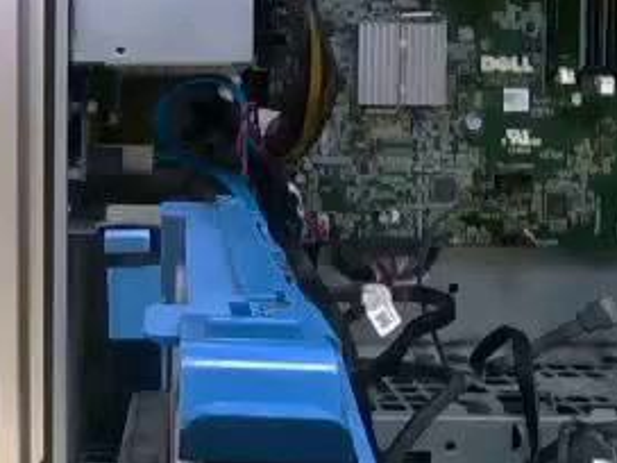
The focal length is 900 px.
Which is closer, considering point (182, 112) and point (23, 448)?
point (182, 112)

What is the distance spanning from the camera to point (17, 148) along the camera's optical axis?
466 mm

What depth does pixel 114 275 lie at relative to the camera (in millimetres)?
316

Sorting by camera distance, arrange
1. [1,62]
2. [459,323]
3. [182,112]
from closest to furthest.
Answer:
[182,112] < [1,62] < [459,323]

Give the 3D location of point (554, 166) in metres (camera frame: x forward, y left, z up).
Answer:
(0.477, -0.122, 0.034)

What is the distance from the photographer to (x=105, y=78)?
0.333 meters

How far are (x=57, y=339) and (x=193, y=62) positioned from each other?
107 mm

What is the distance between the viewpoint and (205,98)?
0.367 m

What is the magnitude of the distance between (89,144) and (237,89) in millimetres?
68

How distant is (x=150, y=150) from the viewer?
36.9 centimetres

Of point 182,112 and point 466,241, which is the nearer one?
point 182,112

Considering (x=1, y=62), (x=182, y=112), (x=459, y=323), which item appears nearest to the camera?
(x=182, y=112)

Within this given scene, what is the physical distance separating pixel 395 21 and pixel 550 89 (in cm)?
8.6

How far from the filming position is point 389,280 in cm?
45.6

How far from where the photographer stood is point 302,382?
110mm

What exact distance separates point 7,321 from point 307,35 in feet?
0.765

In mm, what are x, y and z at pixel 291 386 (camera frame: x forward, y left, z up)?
(109, 2, -18)

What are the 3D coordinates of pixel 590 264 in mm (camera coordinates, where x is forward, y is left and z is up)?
(498, -144, -16)

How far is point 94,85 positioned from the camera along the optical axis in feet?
1.076

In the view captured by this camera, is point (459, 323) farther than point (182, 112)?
Yes

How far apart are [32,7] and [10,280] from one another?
14.8 centimetres

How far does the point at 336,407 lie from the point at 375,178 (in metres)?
0.361

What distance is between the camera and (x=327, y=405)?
107 mm
